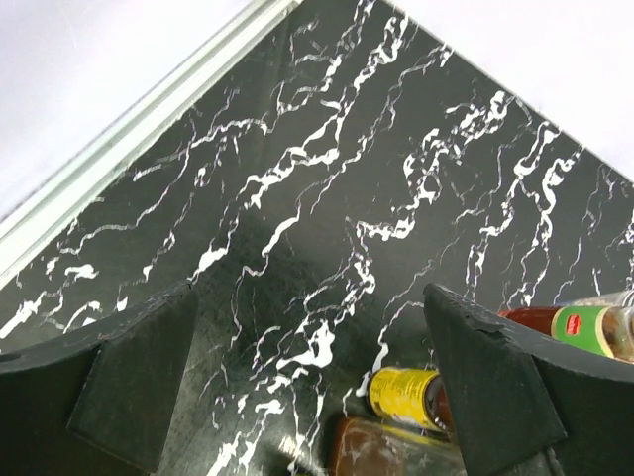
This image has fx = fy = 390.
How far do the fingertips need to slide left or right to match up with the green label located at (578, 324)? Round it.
My estimate is 0.16 m to the right.

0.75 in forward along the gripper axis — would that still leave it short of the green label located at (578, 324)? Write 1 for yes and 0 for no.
1

